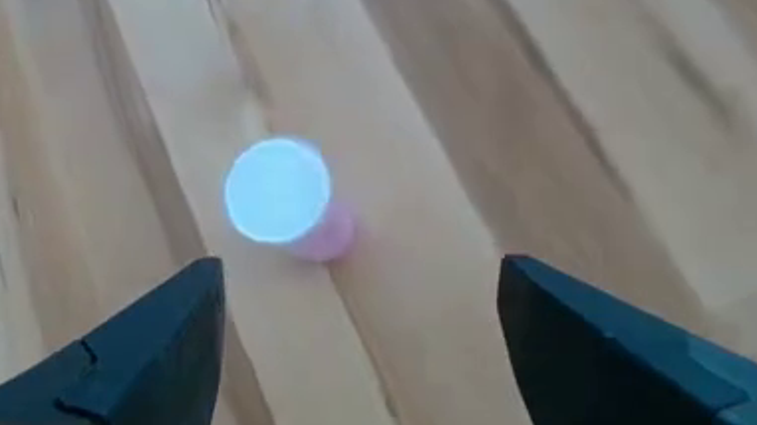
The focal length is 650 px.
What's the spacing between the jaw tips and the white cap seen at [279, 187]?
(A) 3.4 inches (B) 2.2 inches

(B) 2.2 inches

